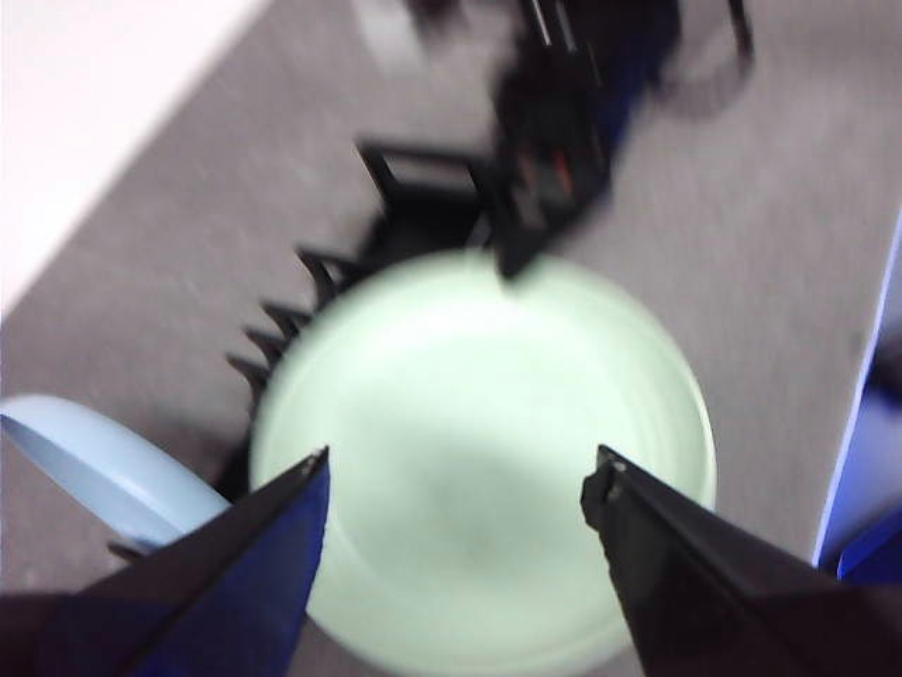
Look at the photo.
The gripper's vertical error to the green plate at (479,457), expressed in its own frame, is 0.099 metres down.
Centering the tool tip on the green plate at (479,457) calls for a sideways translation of 0.009 metres to the right.
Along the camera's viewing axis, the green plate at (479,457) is 0.326 metres out.
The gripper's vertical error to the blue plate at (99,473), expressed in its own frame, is 0.084 metres down.
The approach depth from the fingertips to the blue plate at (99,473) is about 0.132 metres.
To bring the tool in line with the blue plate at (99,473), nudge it left.
